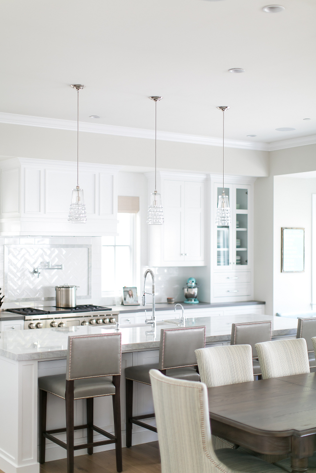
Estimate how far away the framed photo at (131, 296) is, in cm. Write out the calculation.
Endpoints: (131, 287), (131, 305)
Actual size ≈ 22.3 cm
Apparent size = 305 - 287 = 18 px
Focal length ≈ 520 px
Distance from the camera = focal length · actual size / apparent size = 520 · 22.3 / 18 = 644.2 cm
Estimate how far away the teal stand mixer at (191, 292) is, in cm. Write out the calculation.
Endpoints: (190, 277), (191, 303)
Actual size ≈ 33.2 cm
Apparent size = √((191 - 190)² + (303 - 277)²) = 26 px
Distance from the camera = focal length · actual size / apparent size = 520 · 33.2 / 26 = 664.0 cm
